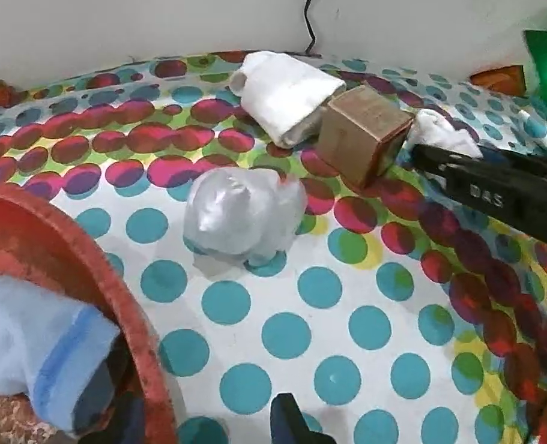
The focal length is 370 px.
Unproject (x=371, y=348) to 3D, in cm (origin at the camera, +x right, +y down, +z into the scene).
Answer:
(5.2, 6.1, 17.5)

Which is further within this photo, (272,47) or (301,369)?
(272,47)

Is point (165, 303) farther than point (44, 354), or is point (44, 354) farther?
point (165, 303)

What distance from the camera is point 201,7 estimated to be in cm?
27.8

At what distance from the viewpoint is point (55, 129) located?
0.245 meters

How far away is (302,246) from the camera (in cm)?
20.5

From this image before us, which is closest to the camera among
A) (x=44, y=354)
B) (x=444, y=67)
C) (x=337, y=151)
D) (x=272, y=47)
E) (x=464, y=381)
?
(x=44, y=354)

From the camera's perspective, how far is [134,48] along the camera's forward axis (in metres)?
0.294

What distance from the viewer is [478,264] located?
217 mm

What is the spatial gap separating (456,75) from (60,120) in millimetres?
406

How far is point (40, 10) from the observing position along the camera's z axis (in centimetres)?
23.2

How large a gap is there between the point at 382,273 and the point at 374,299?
18 millimetres

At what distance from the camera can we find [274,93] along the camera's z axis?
23.0cm

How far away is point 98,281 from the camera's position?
0.137 metres

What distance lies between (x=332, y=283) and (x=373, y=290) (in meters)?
0.024

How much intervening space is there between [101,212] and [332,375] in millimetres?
158

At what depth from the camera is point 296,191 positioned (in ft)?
0.585

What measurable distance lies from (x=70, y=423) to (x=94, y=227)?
11.9 centimetres

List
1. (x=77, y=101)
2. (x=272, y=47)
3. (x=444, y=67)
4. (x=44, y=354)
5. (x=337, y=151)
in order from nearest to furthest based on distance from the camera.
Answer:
(x=44, y=354), (x=337, y=151), (x=77, y=101), (x=272, y=47), (x=444, y=67)

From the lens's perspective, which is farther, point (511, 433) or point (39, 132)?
point (39, 132)

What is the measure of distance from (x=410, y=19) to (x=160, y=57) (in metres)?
0.243

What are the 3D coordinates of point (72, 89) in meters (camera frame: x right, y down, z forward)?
(-0.167, -0.126, 0.277)

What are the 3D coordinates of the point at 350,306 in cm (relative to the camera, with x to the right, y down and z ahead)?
(4.1, 4.3, 18.7)
